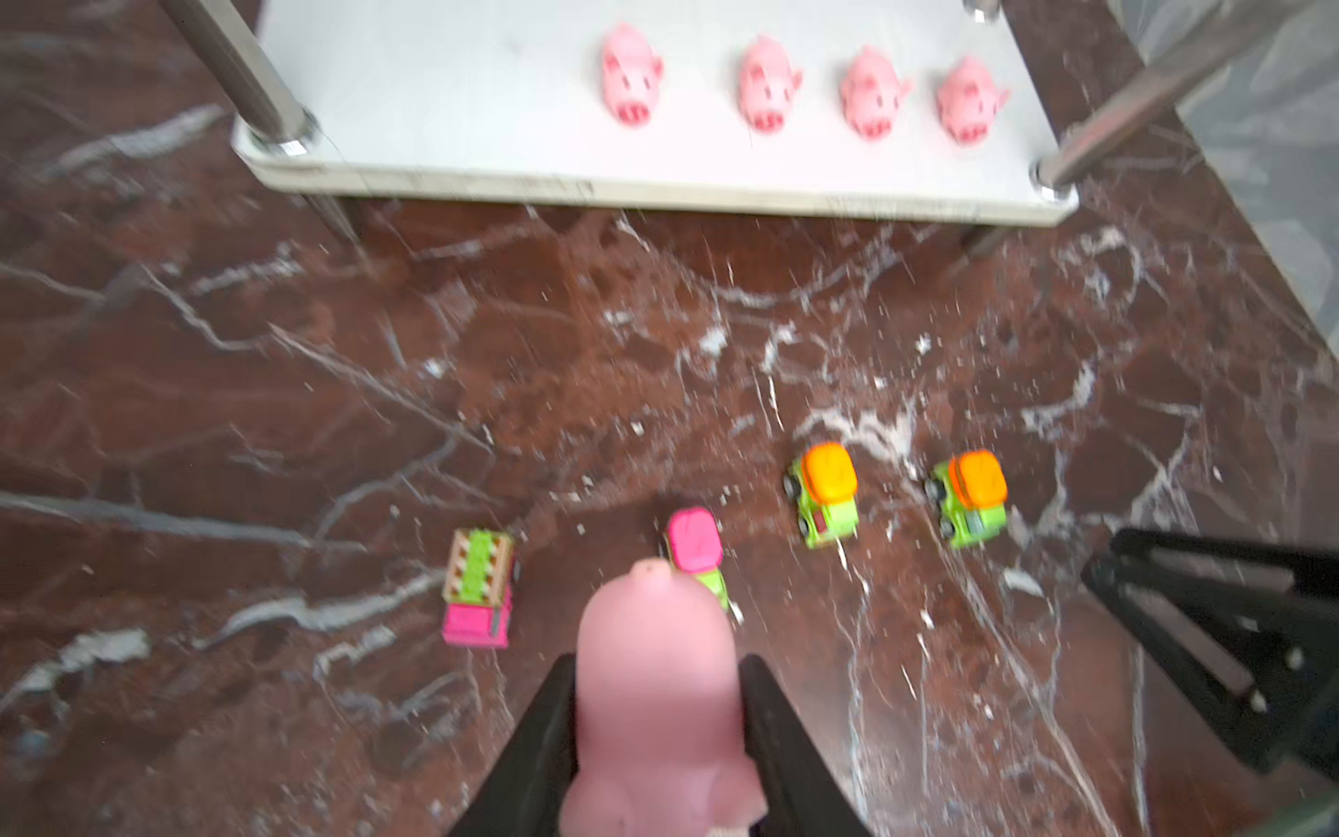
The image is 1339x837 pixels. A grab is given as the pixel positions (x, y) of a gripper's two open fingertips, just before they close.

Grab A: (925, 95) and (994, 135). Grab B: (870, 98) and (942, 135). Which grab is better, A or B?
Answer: A

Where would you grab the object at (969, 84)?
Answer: [[921, 86], [998, 145]]

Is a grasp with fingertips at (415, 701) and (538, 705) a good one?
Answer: No

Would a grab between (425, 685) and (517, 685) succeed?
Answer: No

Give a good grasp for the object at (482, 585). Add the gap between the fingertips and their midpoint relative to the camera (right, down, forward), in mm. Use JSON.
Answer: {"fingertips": [[435, 589], [533, 593]], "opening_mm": 47, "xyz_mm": [-92, 83, 238]}

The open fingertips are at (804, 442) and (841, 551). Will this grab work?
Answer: Yes

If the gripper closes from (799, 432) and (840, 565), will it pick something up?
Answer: Yes

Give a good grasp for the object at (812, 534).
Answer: [[769, 530], [858, 469]]

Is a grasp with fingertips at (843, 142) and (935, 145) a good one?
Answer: No

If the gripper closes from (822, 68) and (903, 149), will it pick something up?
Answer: Yes

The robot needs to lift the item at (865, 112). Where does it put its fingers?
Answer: [[829, 69], [897, 146]]

